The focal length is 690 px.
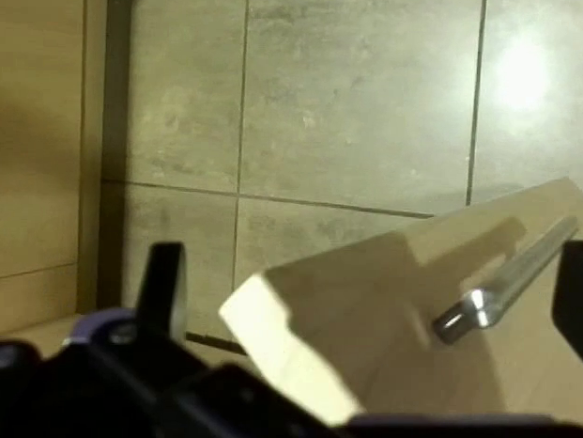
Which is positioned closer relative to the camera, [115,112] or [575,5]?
[575,5]

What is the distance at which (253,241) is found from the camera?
1069 millimetres

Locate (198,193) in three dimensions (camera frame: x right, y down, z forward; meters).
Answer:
(-0.152, -0.042, 1.109)

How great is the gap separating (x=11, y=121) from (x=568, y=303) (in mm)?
918

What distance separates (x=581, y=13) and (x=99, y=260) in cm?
85.5

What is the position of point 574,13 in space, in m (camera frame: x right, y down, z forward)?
(0.330, -0.242, 0.828)

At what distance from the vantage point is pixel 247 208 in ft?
3.50

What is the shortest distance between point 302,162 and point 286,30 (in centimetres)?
19.5

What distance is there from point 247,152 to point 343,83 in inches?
7.36

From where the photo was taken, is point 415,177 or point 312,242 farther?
point 312,242

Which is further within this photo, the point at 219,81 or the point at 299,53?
the point at 219,81

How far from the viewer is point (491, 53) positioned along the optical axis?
2.872 ft

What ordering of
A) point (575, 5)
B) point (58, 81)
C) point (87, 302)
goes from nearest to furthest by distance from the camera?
point (575, 5) → point (58, 81) → point (87, 302)

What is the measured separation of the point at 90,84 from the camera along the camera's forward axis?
1.08 metres

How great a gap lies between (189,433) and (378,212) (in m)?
0.89

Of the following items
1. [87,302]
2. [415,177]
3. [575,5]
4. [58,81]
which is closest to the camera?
[575,5]

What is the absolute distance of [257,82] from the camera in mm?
1039

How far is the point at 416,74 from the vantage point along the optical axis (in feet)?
3.03

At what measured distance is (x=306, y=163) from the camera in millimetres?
1012

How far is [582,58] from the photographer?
0.83 meters

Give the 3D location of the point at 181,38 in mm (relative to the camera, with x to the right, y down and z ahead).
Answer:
(-179, -294, 1098)

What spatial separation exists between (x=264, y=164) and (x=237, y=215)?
0.10 metres

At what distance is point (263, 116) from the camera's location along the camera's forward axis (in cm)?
103.9
